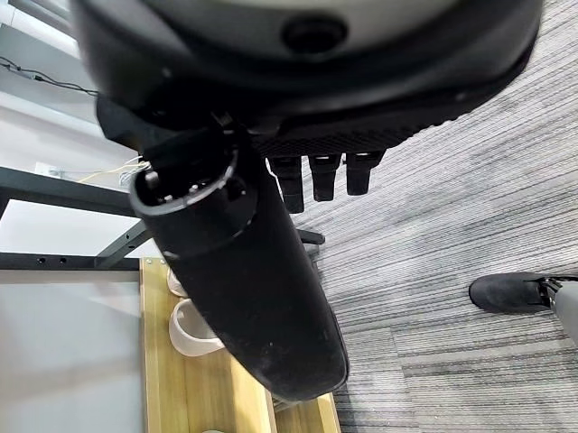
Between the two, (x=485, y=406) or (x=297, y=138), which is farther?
(x=485, y=406)

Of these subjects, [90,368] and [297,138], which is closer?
[297,138]

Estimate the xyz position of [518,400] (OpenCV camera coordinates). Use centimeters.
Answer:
(40.4, 30.8, 46.4)

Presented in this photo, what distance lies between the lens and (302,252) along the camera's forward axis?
0.09 metres

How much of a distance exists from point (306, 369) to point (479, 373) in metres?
0.58

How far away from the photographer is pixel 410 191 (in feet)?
2.07

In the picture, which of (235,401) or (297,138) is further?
(235,401)

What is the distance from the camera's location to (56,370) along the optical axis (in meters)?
0.46

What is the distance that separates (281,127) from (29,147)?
1413 millimetres

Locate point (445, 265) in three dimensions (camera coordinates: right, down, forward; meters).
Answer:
(0.329, 0.086, 0.563)

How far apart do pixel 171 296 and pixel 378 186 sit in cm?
55.5

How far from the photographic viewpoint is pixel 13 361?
430 millimetres

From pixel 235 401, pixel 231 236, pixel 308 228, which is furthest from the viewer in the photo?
pixel 308 228

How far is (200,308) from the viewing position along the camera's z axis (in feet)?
0.25

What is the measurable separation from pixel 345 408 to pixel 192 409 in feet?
1.15

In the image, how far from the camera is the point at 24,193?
1.037 ft

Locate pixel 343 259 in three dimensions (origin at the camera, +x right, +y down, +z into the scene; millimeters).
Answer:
(147, 91, 706)

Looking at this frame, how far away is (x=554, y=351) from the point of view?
0.44 m

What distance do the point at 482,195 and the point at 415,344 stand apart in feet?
1.10

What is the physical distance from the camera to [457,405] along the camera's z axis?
1.696ft

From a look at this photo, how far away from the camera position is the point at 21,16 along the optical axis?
927 mm

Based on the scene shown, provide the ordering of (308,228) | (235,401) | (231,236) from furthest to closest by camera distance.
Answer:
(308,228) > (235,401) > (231,236)

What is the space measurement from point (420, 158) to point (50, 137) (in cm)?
137.5
